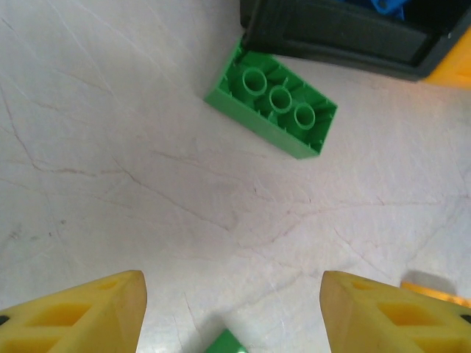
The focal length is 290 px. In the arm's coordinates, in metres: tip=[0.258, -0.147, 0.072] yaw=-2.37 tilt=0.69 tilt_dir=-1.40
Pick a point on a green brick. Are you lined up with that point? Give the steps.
Green brick: pixel (272, 110)
Spot straight below the gripper: (186, 258)
Offset right in the picture: about 0.036 m
Offset up in the picture: about 0.072 m
Picture right, in the arm's axes = (cos(yaw), sin(yaw)) = (cos(-2.37), sin(-2.37)) = (-0.717, -0.697)
Picture up, in the arm's axes = (-sin(yaw), cos(yaw)) = (0.697, -0.717)
Move = offset right * picture right + offset up * picture up = 0.036 * (-0.717, -0.697) + 0.072 * (0.697, -0.717) = (0.024, -0.077) m
Goal = tip + move = (0.258, -0.147) + (0.024, -0.077) = (0.282, -0.224) m
Length of the move = sqrt(0.024^2 + (-0.077)^2) = 0.081 m
Lined up (within 0.02 m)? 0.081 >= 0.02, so no
